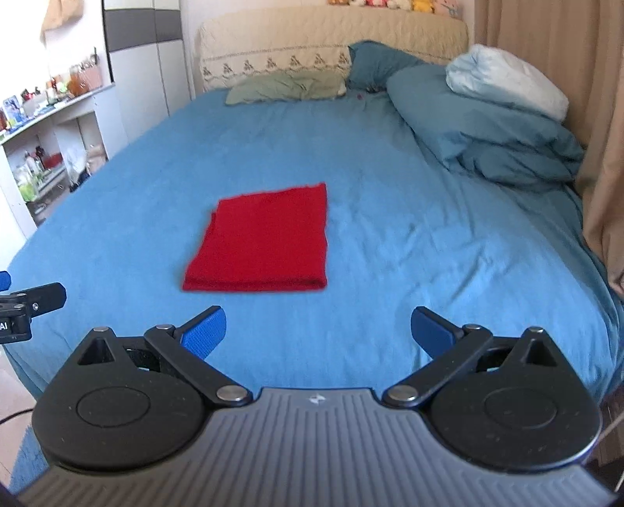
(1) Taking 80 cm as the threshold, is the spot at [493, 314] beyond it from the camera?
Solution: Nope.
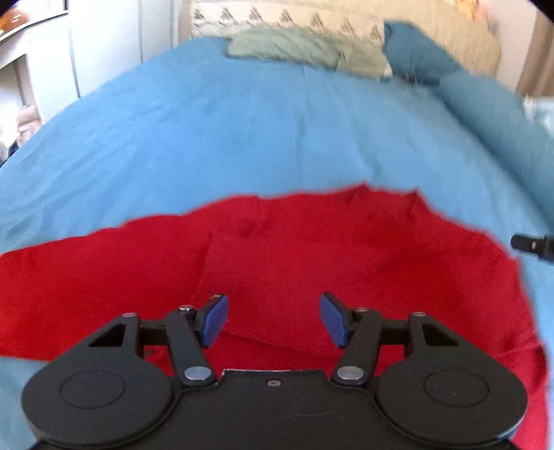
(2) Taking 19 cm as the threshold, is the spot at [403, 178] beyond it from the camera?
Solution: Yep.
